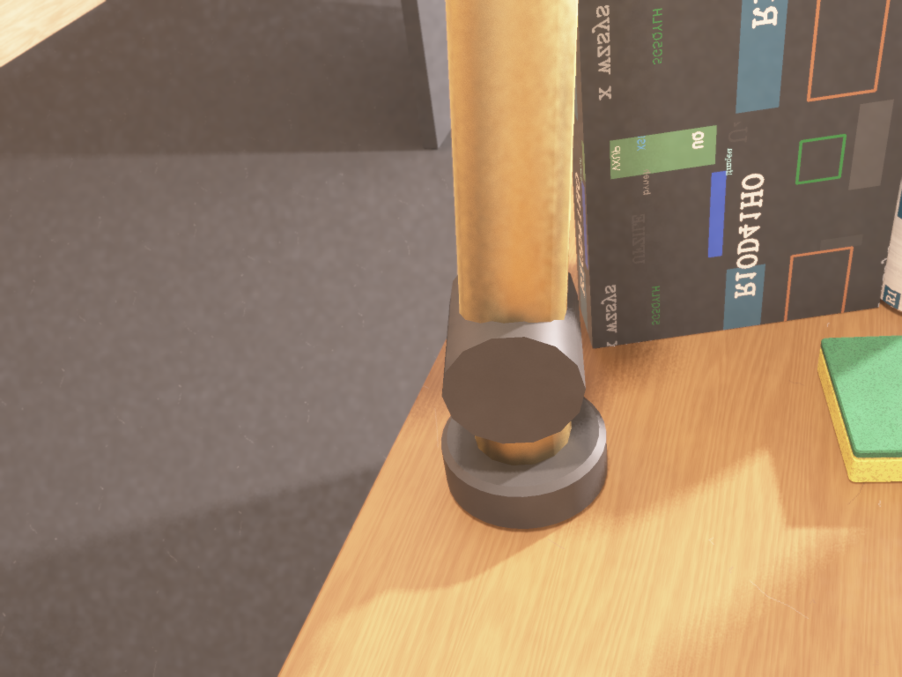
the surface at (590, 392) range from camera = 26.8 inches.
direct distance the surface at (759, 191)–the surface at (442, 136) = 70.2 inches.
more distant of the surface at (492, 115) / the surface at (866, 338) = The surface at (866, 338).
distance camera to the surface at (282, 539) = 58.3 inches.
depth reading for the surface at (442, 136) = 93.6 inches.
closer one (the surface at (759, 191), the surface at (21, 339)) = The surface at (759, 191).
